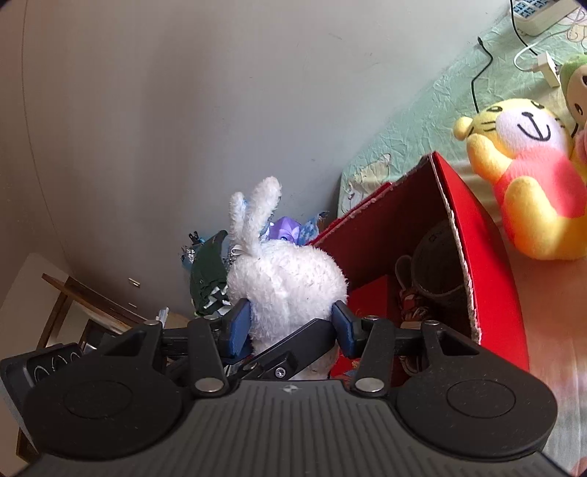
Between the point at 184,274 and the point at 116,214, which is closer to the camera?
the point at 116,214

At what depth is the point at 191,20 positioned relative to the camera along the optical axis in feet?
1.396

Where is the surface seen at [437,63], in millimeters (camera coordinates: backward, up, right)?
(-422, 363, 303)

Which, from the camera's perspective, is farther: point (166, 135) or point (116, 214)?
point (116, 214)

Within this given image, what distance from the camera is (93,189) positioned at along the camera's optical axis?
0.911 metres

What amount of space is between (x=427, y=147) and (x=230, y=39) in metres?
0.456

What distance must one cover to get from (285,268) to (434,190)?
0.152 m

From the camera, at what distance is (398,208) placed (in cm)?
23.2

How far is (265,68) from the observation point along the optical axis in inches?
20.11

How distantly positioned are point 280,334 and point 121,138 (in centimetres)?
85.4

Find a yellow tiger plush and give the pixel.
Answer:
[528,184]

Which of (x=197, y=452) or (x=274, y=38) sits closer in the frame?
(x=197, y=452)

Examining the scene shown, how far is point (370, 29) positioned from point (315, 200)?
49.3cm

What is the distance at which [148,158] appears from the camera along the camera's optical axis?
29.72 inches

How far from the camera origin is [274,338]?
141 millimetres

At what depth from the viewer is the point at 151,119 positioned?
640 millimetres

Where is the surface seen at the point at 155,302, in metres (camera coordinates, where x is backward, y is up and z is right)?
(-1.730, -0.456, -0.962)

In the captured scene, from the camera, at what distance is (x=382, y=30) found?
1.315 ft
